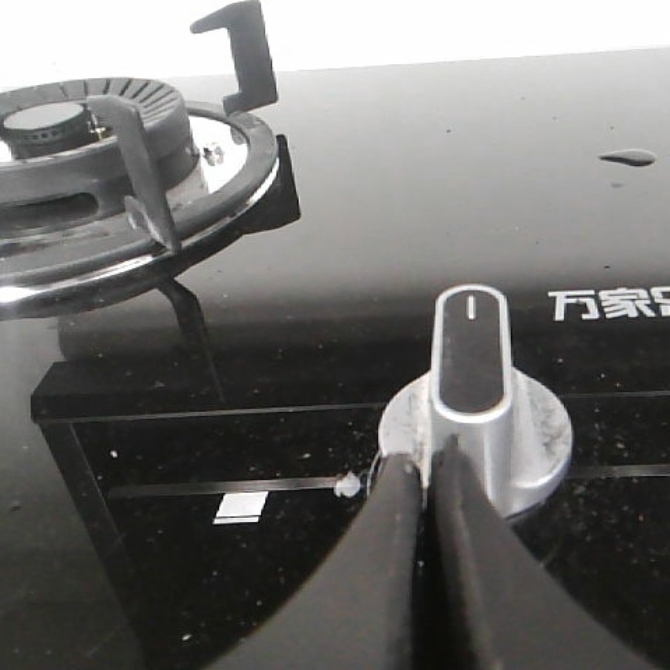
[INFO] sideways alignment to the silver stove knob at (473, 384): 1 centimeter to the right.
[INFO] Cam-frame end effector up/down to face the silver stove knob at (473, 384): Up.
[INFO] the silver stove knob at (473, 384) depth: 13 centimeters.
